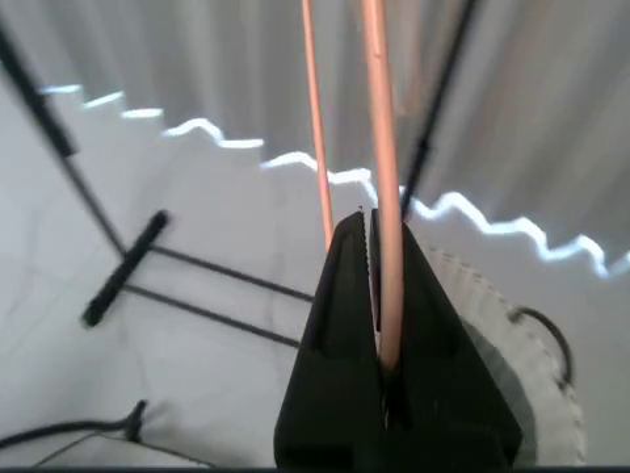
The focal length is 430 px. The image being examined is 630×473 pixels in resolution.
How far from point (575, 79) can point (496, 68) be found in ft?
0.590

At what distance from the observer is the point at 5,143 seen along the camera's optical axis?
4.892ft

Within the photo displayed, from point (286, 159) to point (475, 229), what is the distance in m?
0.702

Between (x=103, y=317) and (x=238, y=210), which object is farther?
(x=238, y=210)

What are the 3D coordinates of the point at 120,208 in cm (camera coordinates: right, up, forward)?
(-62.1, 9.0, 137.9)

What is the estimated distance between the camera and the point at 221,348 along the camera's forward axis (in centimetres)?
115.0

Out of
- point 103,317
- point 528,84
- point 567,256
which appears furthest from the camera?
point 567,256

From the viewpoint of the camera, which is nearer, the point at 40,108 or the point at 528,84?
the point at 40,108

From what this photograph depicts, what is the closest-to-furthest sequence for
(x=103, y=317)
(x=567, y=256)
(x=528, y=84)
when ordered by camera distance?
(x=528, y=84)
(x=103, y=317)
(x=567, y=256)

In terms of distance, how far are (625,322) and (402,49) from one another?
1.062m

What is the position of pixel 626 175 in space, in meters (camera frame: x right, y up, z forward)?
(0.862, 0.169, 1.120)

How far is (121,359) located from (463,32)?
1087 millimetres

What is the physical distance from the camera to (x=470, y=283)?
0.814 meters

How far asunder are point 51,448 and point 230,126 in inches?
42.79

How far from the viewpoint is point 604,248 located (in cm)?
135.2

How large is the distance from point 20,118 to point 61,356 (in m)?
0.945

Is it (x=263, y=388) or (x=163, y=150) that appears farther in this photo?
(x=163, y=150)

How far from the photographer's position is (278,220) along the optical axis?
1.395 metres

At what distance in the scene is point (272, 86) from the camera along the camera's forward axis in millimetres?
1330

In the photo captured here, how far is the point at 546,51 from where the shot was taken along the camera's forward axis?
36.63 inches

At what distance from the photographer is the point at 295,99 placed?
1.364m

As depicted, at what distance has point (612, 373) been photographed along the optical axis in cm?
116.9

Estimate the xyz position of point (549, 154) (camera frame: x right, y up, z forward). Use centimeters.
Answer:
(65.2, 22.8, 114.3)
